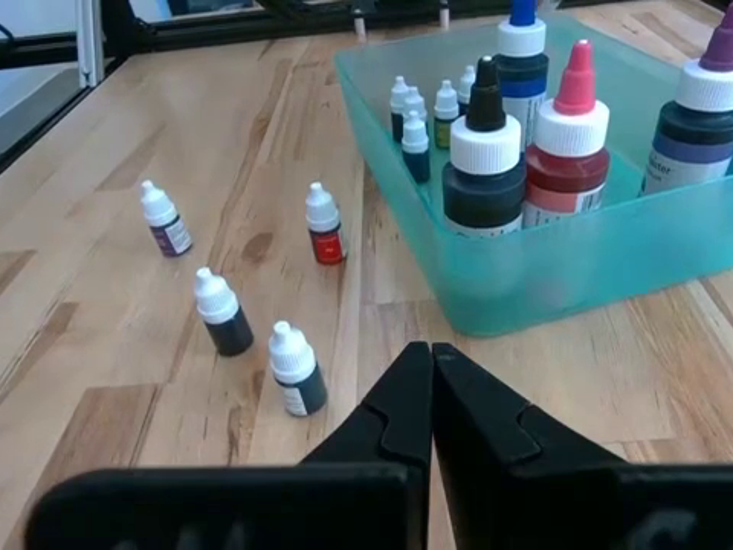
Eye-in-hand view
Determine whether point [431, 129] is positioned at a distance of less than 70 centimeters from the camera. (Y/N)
Y
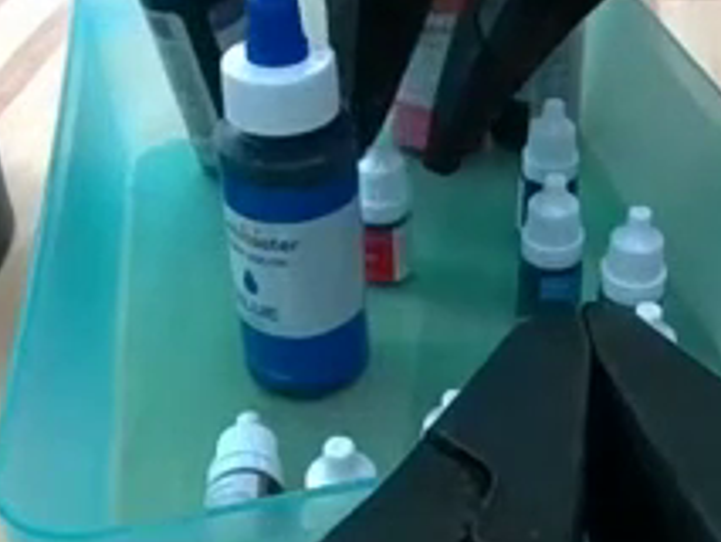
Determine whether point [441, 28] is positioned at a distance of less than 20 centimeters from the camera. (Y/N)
N
